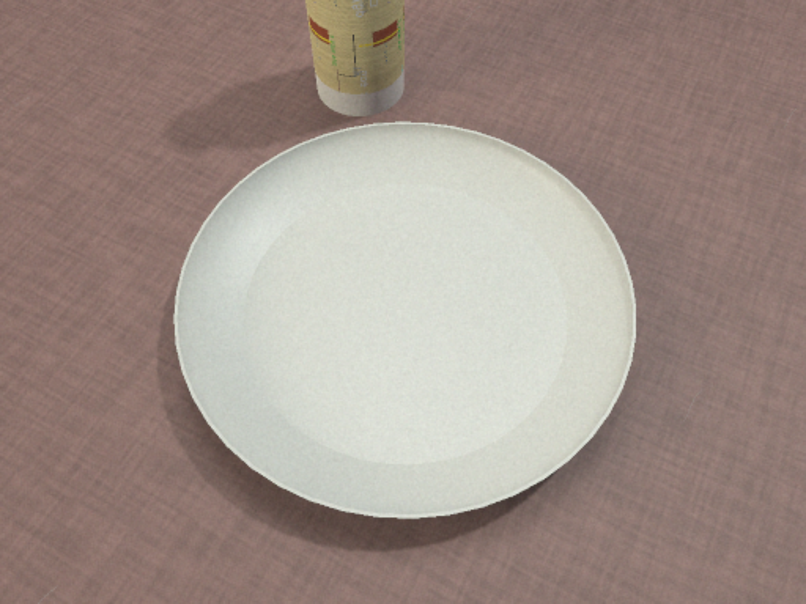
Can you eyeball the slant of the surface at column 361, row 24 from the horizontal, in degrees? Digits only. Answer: 90
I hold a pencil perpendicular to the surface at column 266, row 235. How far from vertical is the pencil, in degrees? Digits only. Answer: 23
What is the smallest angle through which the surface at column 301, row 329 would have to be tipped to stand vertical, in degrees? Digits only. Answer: 90
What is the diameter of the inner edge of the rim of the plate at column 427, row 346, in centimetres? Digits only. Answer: 18.5
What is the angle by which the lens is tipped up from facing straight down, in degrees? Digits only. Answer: 31
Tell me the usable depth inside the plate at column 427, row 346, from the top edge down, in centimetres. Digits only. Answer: 1.6
